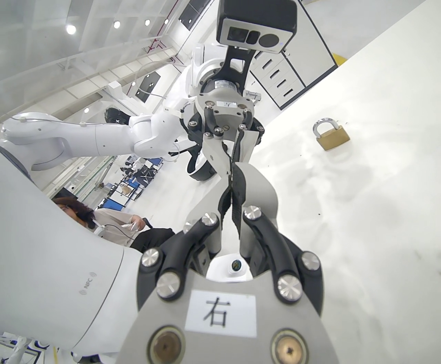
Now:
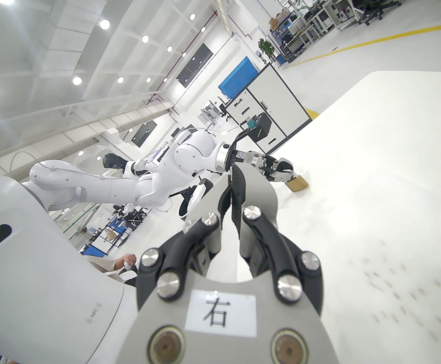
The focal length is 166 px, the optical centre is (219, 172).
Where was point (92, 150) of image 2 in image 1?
[98, 107]
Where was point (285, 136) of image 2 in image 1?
[304, 86]
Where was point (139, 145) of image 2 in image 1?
[144, 100]
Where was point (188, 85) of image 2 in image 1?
[192, 27]
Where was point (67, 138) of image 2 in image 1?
[70, 95]
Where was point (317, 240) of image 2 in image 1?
[362, 216]
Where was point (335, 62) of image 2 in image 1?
out of view
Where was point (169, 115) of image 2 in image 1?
[173, 65]
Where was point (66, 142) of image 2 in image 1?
[70, 99]
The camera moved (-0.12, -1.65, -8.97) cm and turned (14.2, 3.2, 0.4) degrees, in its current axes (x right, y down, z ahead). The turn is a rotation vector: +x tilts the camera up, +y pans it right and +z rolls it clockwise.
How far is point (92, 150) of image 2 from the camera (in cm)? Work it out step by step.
In image 1: (98, 107)
Lens distortion: too large to triangulate
Depth ≈ 483.7 cm
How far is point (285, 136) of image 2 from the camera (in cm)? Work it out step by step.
In image 1: (304, 86)
Lens distortion: small
With the camera's turn undone = (304, 86) rotated by (-14.2, -3.2, -0.4) degrees = (285, 134)
Disparity in y = 134 − 136 = -2 px, too small to triangulate
Depth ≈ 212.2 cm
